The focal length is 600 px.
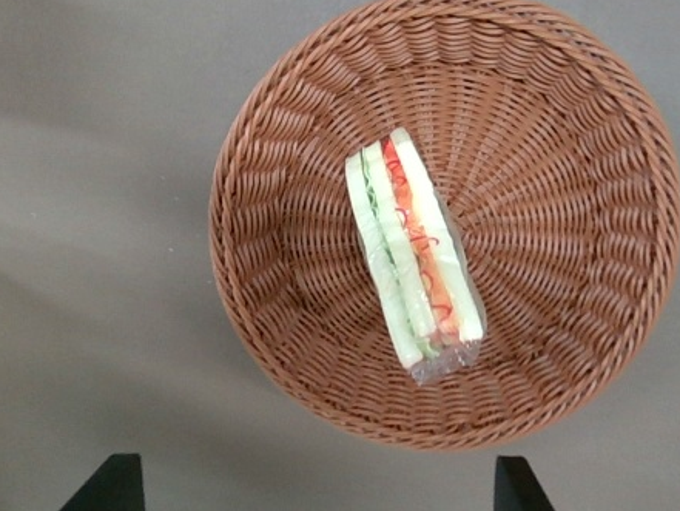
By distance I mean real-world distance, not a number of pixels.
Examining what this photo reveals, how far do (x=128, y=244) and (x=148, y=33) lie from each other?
0.150 metres

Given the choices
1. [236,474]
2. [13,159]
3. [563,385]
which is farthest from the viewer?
[236,474]

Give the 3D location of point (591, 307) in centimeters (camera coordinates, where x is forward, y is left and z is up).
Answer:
(40.2, -17.3, -3.6)

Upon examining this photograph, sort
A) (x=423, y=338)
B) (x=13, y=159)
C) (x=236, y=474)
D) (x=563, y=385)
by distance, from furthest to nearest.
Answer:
(x=236, y=474) > (x=13, y=159) > (x=563, y=385) > (x=423, y=338)

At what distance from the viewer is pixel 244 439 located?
481 mm

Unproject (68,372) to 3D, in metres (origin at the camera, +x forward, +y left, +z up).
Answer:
(0.482, 0.215, -0.094)

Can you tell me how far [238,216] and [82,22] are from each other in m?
0.175

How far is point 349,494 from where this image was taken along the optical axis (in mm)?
484

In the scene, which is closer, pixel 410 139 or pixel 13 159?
pixel 410 139

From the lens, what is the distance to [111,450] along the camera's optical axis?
1.627 ft

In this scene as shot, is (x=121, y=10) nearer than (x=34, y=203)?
Yes

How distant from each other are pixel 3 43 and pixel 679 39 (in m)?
0.454

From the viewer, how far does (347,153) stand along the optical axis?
0.405m

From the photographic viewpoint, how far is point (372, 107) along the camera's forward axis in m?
0.398

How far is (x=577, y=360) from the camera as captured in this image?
1.293ft

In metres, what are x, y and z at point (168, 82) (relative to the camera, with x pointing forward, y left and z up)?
(0.421, 0.118, 0.119)

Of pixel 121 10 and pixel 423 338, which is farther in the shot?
pixel 121 10

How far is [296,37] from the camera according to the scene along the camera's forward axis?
405 mm

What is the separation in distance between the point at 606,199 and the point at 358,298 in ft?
0.596

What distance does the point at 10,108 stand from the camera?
1.430ft

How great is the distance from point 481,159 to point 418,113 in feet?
0.170

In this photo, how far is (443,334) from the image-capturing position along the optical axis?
0.312m

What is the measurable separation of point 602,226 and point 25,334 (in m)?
0.440
